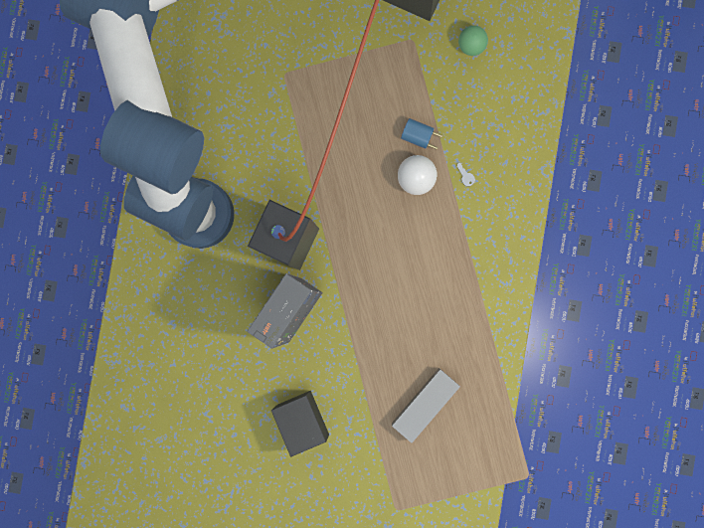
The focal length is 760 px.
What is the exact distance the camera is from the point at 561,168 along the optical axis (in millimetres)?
1892

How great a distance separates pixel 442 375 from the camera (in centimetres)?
108.2

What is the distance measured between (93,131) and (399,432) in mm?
1269

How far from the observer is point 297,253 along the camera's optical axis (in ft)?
3.37

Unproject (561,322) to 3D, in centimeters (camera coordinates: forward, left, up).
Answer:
(187.1, -51.5, -14.5)

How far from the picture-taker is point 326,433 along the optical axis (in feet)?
3.59

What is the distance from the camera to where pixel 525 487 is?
1.85 meters

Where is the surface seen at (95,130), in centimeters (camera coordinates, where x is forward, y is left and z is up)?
(195.0, 65.1, 33.8)

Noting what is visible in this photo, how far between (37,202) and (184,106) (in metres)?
0.97

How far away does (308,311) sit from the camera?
3.623ft

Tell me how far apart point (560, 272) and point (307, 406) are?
1018 mm

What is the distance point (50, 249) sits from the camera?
1939mm

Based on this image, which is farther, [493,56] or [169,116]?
[493,56]

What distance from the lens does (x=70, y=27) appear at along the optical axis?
1968 millimetres

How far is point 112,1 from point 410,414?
2.147ft

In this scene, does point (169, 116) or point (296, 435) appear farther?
point (296, 435)
